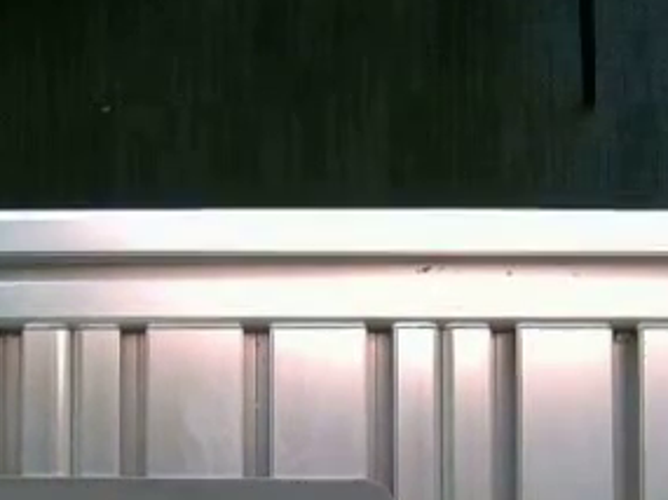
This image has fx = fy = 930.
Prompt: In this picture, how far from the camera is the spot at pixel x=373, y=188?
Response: It's roughly 1.147 metres from the lens.

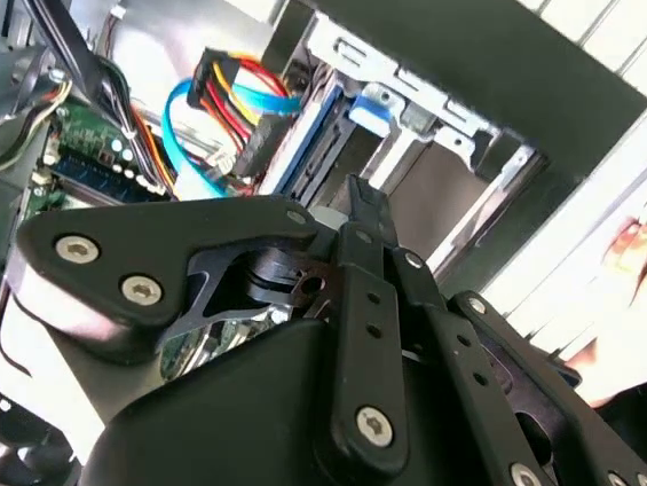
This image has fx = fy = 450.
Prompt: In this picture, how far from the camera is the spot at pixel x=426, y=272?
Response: It's roughly 0.124 metres from the lens.

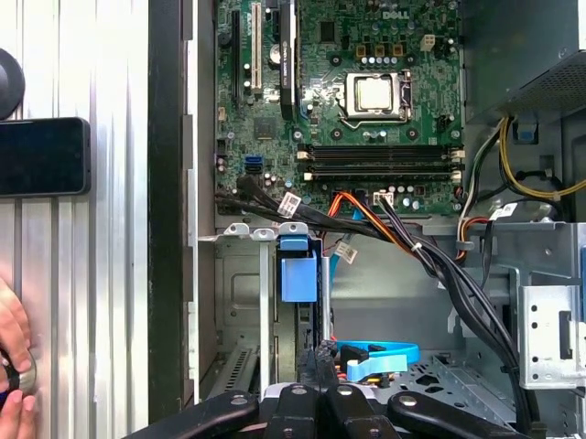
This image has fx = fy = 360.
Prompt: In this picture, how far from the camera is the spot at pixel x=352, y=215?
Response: It's roughly 0.351 metres from the lens.

